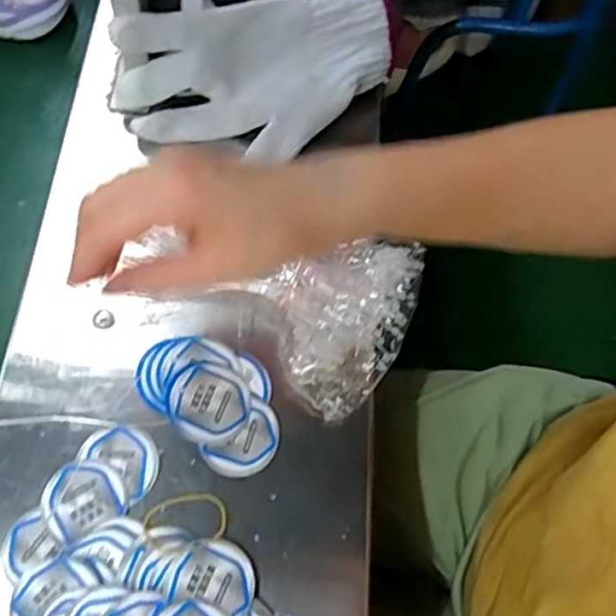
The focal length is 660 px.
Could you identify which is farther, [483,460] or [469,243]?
[483,460]

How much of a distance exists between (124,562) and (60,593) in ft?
0.120

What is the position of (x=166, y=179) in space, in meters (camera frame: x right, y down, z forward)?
(-0.062, -0.056, 0.285)

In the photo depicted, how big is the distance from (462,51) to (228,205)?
1.342 meters

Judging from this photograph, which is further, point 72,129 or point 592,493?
point 72,129

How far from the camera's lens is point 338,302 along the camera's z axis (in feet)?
1.406

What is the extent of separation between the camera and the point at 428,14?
1.385 m

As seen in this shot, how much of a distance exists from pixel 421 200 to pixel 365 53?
0.202 meters

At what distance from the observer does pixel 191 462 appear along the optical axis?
403mm

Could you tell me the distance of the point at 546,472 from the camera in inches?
18.35

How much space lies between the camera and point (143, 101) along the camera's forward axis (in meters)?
0.489

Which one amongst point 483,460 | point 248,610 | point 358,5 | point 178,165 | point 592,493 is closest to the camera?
point 178,165

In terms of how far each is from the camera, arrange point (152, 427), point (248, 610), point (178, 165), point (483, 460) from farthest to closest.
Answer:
point (483, 460) → point (152, 427) → point (248, 610) → point (178, 165)

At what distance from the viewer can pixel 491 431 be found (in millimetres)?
522

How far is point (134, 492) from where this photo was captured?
390mm

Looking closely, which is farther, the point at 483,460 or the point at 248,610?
the point at 483,460

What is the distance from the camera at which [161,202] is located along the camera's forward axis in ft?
0.942

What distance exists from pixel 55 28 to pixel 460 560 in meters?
0.552

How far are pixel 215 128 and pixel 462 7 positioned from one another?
43.48 inches

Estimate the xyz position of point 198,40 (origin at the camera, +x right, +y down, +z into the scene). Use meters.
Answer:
(-0.076, -0.186, 0.453)

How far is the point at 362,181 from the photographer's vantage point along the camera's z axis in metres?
0.309

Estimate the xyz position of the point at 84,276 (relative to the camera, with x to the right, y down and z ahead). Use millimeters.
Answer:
(-106, -15, 311)

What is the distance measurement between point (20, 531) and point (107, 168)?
261mm
